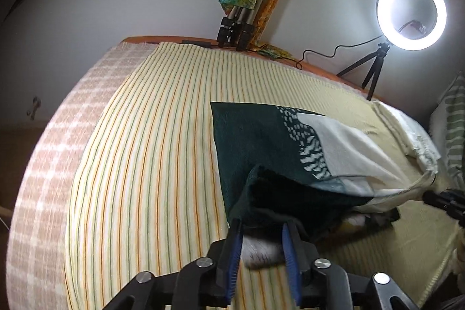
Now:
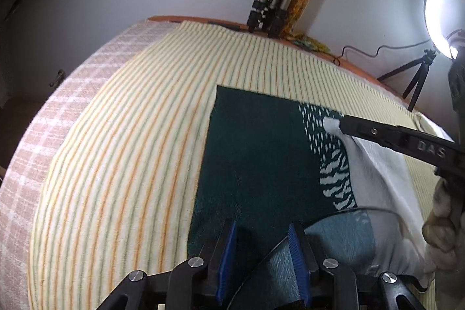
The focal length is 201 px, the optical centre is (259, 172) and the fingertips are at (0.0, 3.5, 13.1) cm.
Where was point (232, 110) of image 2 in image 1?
[226, 121]
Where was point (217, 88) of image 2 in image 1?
[211, 103]
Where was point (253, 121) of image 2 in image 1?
[244, 126]
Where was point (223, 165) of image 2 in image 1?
[230, 167]
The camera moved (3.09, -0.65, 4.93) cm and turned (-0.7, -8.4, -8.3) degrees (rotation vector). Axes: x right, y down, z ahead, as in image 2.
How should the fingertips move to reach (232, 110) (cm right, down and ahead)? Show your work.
Same point in image 1: (226, 121)
Lens distortion: small
With the camera's turn undone = (226, 121) rotated by (0.7, 8.4, 8.3) degrees = (263, 117)
Shift in x = 263 - 232 = 31 px
Pixels from centre = 263 - 259 = 4 px
Depth = (focal length * move right - pixels from centre * move ahead) / shift = (201 * 3.09 - 4 * 4.93) / 31 = (621.09 - 19.72) / 31 = 601.37 / 31 = 19.4 cm
Right of the camera: about -2.7 cm
Down from the camera: about -6.2 cm
Offset = (right, down, depth) - fingertips = (-2.7, -6.2, 19.4) - (0.0, 3.5, 13.1) = (-2.7, -9.7, 6.3) cm
Between the fingers? no
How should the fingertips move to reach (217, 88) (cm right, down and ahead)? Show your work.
Same point in image 1: (211, 103)
Lens distortion: small
With the camera's turn undone = (211, 103) rotated by (0.7, 8.4, 8.3) degrees = (251, 98)
Shift in x = 251 - 217 = 34 px
Pixels from centre = 251 - 259 = -8 px
Depth = (focal length * move right - pixels from centre * move ahead) / shift = (201 * 3.09 - (-8) * 4.93) / 34 = (621.09 - (-39.44)) / 34 = 660.53 / 34 = 19.4 cm
Right of the camera: about -4.3 cm
Down from the camera: about -8.8 cm
Offset = (right, down, depth) - fingertips = (-4.3, -8.8, 19.4) - (0.0, 3.5, 13.1) = (-4.3, -12.3, 6.3) cm
Between the fingers? no
